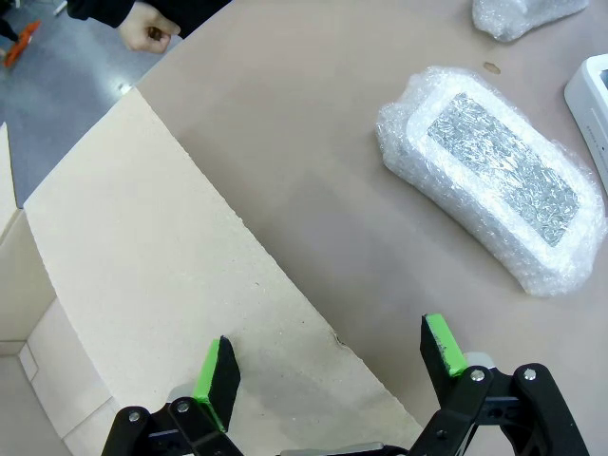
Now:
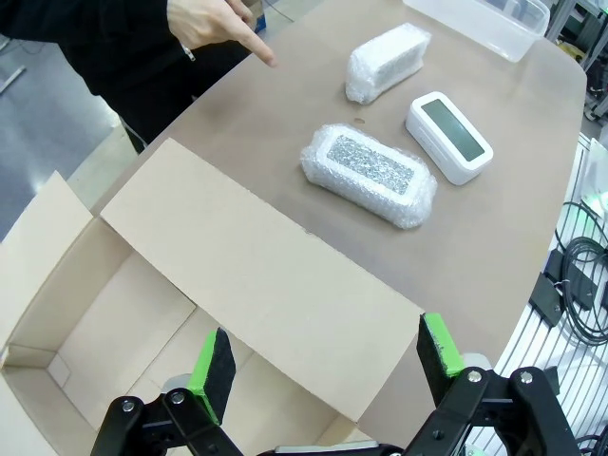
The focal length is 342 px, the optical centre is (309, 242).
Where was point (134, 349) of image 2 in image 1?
[97, 368]
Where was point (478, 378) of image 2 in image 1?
on the gripper
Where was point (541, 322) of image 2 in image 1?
out of view
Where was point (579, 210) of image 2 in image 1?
out of view
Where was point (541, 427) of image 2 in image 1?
on the gripper
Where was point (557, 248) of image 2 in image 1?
out of view
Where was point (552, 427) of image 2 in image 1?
on the gripper
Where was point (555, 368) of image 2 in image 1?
out of view
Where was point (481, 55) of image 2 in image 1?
out of view
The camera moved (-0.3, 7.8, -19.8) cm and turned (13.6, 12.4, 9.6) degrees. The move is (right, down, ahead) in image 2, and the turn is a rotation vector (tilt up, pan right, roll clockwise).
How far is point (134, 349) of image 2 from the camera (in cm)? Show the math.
Match in image 1: (97, 368)
Lens distortion: too large to triangulate
Estimated depth ≈ 38.2 cm
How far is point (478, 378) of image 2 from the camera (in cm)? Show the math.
Match in image 1: it moves with the camera, so can't triangulate
Estimated depth ≈ 8.8 cm
